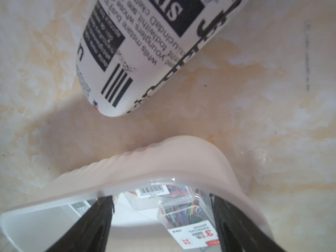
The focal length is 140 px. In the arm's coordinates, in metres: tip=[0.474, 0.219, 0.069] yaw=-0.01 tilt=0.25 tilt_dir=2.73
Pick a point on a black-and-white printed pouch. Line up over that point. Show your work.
Black-and-white printed pouch: at (143, 55)
Going straight down, the gripper lands at: (174, 155)
Error right in the picture ≈ -0.016 m
Error up in the picture ≈ 0.086 m
Picture right, in the arm's axes = (cos(yaw), sin(yaw)) = (cos(-0.01), sin(-0.01)) = (1.000, -0.010)
Picture up, in the arm's axes = (-sin(yaw), cos(yaw)) = (0.010, 1.000)
Move = error right × picture right + error up × picture up = -0.016 × (1.000, -0.010) + 0.086 × (0.010, 1.000) = (-0.015, 0.086) m
New position = tip + move = (0.474, 0.219) + (-0.015, 0.086) = (0.459, 0.305) m
Distance to move = √((-0.015)² + 0.086²) = 0.087 m
Lined up before moving (within 0.02 m)? 0.087 ≥ 0.02, so no
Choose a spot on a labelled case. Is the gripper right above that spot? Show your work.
Labelled case: at (189, 219)
Going straight down, the gripper lands at: (174, 155)
Error right in the picture ≈ 0.022 m
Error up in the picture ≈ -0.066 m
Picture right, in the arm's axes = (cos(yaw), sin(yaw)) = (cos(-0.01), sin(-0.01)) = (1.000, -0.010)
Picture up, in the arm's axes = (-sin(yaw), cos(yaw)) = (0.010, 1.000)
Move = error right × picture right + error up × picture up = 0.022 × (1.000, -0.010) + (-0.066) × (0.010, 1.000) = (0.021, -0.066) m
New position = tip + move = (0.474, 0.219) + (0.021, -0.066) = (0.495, 0.153) m
Distance to move = √(0.021² + (-0.066)²) = 0.069 m
Lined up (within 0.02 m)? 0.069 ≥ 0.02, so no
